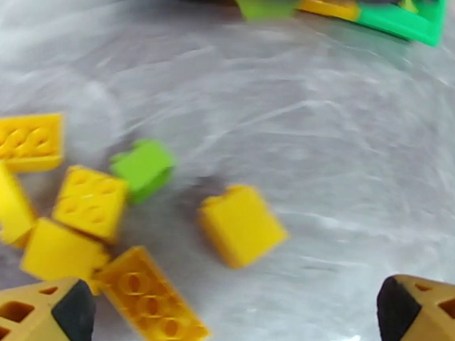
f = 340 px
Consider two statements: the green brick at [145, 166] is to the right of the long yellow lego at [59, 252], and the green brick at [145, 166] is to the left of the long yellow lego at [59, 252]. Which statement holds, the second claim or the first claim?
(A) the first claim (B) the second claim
(A) the first claim
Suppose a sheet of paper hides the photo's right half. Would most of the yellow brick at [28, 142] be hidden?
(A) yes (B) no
(B) no
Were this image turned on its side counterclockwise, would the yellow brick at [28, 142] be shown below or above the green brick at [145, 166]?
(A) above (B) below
(B) below
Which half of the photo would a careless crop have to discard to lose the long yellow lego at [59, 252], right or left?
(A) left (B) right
(A) left
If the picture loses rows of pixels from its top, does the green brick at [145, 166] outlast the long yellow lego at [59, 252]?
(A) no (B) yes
(A) no
